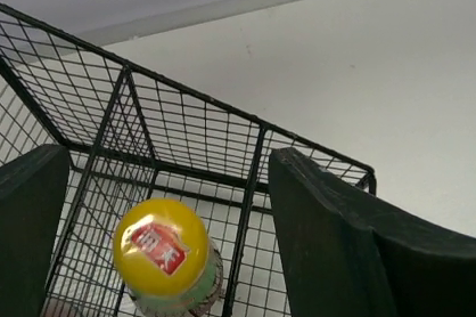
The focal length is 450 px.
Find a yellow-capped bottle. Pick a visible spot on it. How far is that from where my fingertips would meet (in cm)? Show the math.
Where the fingertips would meet: pixel (165, 154), depth ~ 14.9 cm
Yellow-capped bottle: pixel (167, 261), depth ~ 14.7 cm
Ahead = object depth - fingertip depth = 14.7 - 14.9 = -0.2 cm
Right of the fingertips ~ 0.1 cm
Down from the fingertips ~ 3.5 cm
Total distance = sqrt(ahead**2 + right**2 + down**2) = sqrt((-0.2)**2 + 0.1**2 + 3.5**2) = 3.5 cm
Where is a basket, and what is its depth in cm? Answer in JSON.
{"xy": [180, 147], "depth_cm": 39.1}
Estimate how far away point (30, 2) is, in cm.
43.4
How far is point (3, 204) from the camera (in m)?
0.098
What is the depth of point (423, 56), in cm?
43.1
